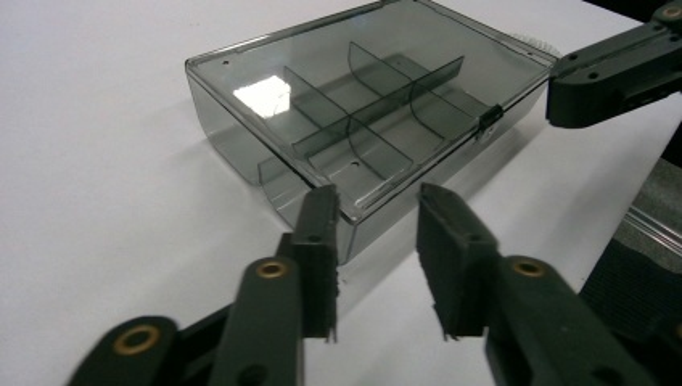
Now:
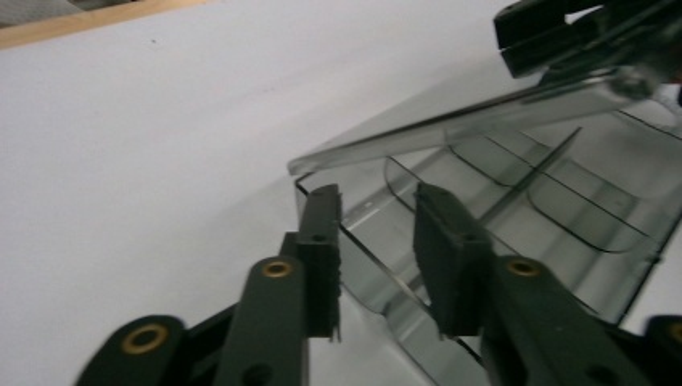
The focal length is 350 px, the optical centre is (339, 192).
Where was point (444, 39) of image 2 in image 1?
out of view
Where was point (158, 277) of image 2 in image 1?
[67, 163]
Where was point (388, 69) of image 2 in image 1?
[309, 14]
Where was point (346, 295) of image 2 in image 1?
[239, 178]
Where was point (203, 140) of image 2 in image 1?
[123, 63]
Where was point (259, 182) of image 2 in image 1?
[173, 96]
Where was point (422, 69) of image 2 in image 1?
hidden
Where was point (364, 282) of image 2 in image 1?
[244, 154]
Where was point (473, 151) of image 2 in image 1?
[373, 79]
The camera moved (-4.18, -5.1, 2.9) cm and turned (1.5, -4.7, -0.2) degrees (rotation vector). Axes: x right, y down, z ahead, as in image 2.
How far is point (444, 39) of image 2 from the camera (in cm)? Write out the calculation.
Same point in image 1: out of view, so can't triangulate
Depth ≈ 33.9 cm
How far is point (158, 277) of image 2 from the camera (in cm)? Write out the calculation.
Same point in image 1: (67, 163)
Lens distortion: small
Without the rotation = (67, 163) rotated by (-1.5, 4.7, 0.2) degrees = (111, 173)
Shift in y = 173 - 277 = -104 px
Pixels from centre = 173 - 192 = -19 px
Depth = (focal length · move down - pixels from centre · move ahead) / shift = (350 · (-5.1) - (-19) · 2.9) / (-104) = (-1785 - (-55.1)) / (-104) = -1729.9 / (-104) = 16.6 cm
